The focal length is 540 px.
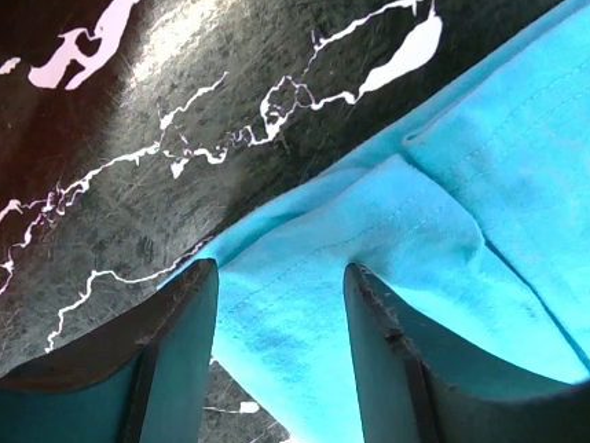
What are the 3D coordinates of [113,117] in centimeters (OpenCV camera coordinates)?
(-5.3, -3.0, 15.4)

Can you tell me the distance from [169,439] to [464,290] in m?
0.089

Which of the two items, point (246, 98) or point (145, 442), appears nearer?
point (145, 442)

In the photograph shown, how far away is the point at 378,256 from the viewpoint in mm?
149

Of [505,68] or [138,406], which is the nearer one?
[138,406]

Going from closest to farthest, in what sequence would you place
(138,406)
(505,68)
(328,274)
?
(138,406) < (505,68) < (328,274)

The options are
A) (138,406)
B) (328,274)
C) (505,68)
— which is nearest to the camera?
(138,406)

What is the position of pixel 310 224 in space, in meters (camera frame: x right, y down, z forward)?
(0.004, 0.001, 0.148)

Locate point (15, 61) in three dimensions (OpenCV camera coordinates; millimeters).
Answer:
(-80, -46, 151)

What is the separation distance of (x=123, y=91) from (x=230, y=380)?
9.8 centimetres

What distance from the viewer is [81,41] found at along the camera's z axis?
14.8 centimetres

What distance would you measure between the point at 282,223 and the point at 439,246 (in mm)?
44

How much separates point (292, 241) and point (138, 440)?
0.080 m

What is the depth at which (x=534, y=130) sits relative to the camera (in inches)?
5.40

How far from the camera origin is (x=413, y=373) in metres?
0.082

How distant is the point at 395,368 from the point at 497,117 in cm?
7.6

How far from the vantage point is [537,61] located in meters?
0.131

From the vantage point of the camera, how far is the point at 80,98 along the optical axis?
0.153 metres

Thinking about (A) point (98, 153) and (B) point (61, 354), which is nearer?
(B) point (61, 354)

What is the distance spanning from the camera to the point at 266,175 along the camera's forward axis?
0.154 metres

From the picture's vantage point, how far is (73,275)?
172 millimetres

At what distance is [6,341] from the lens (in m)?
0.184

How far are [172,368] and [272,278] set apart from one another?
0.060 meters
